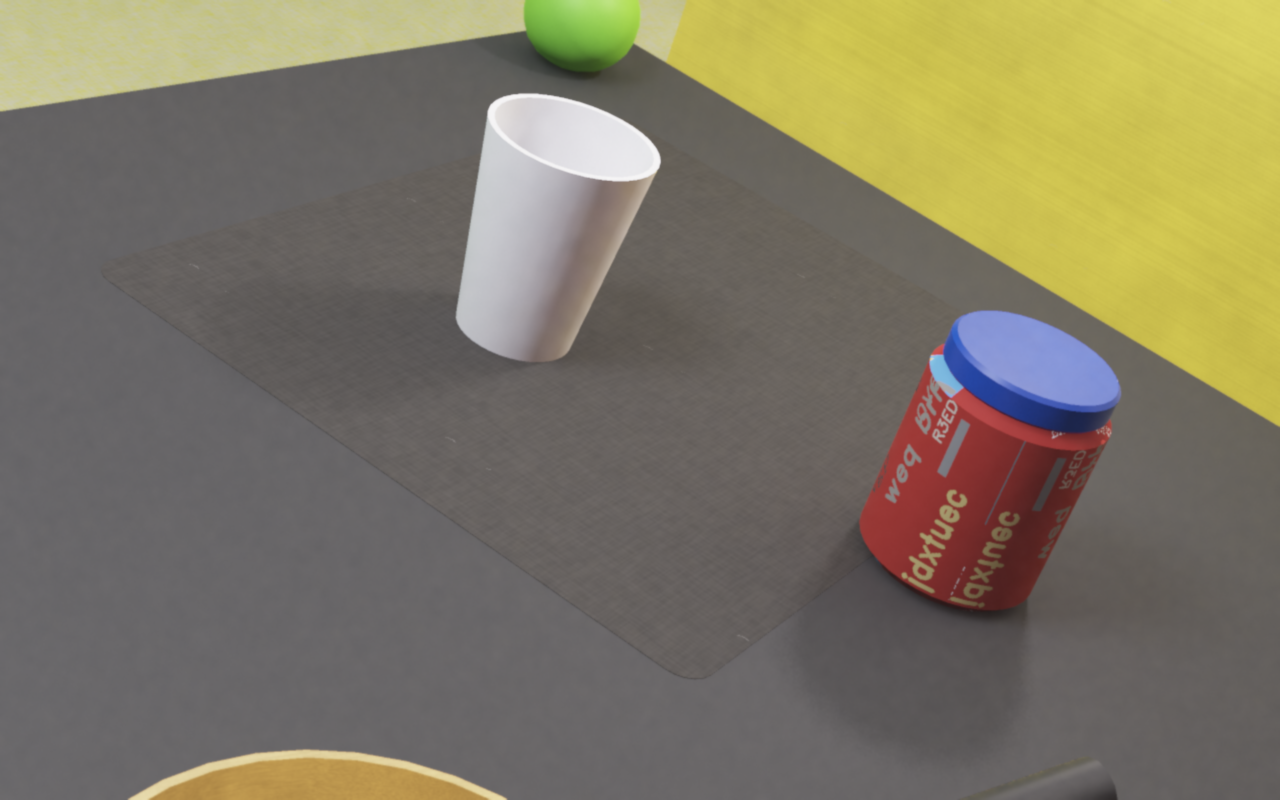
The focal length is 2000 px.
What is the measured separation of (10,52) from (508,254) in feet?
5.761

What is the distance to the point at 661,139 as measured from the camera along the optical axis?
1.285 m

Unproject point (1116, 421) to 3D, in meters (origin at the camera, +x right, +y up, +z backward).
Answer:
(0.272, -0.012, -1.140)

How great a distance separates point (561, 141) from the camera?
3.292 feet

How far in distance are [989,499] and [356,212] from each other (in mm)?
388

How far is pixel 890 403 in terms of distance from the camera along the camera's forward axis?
1.073 meters

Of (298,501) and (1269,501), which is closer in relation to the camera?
(298,501)

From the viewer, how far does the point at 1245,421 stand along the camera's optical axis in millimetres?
1193

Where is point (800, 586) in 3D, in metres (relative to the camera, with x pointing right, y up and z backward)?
(0.072, -0.084, -0.897)

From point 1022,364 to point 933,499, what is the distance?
0.236 feet

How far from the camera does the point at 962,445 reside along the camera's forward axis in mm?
879

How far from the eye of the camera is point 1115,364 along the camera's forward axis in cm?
120.6

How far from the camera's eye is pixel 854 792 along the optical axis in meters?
0.786

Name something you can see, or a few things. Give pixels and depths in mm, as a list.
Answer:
- cup (547,221): 941 mm

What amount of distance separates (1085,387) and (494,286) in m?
0.286

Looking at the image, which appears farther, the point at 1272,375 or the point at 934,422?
the point at 1272,375

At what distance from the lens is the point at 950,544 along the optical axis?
35.35 inches

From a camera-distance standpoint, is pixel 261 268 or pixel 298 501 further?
pixel 261 268
